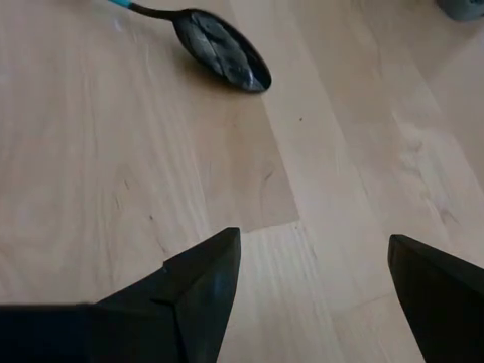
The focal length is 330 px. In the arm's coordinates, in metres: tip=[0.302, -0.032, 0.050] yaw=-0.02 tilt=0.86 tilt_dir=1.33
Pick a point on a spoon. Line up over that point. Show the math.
Spoon: pixel (215, 43)
Where the gripper would land: (279, 274)
Gap right in the image ≈ -0.046 m
Gap up in the image ≈ 0.126 m
Image right, in the arm's axes = (cos(yaw), sin(yaw)) = (cos(-0.02), sin(-0.02)) = (1.000, -0.020)
Image up, in the arm's axes = (-sin(yaw), cos(yaw)) = (0.020, 1.000)
Move = gap right × image right + gap up × image up = -0.046 × (1.000, -0.020) + 0.126 × (0.020, 1.000) = (-0.043, 0.127) m
Goal = tip + move = (0.302, -0.032) + (-0.043, 0.127) = (0.259, 0.095) m
Length of the move = √((-0.043)² + 0.127²) = 0.134 m
Lined up before the move (within 0.02 m)? 0.134 ≥ 0.02, so no
